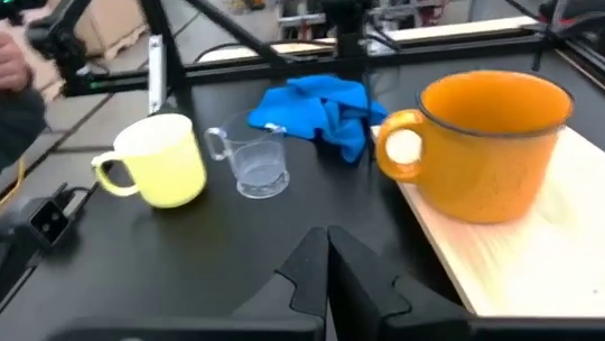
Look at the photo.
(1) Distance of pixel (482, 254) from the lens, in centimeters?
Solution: Somewhere near 29.3 centimeters.
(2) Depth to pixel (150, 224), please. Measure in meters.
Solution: I'd estimate 0.427 meters.
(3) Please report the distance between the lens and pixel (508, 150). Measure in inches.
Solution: It's about 10.4 inches away.
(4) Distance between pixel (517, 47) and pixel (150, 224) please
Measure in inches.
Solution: 27.2 inches
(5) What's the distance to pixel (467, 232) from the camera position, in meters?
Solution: Approximately 0.310 meters.
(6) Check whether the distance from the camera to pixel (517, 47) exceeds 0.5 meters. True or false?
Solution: True.
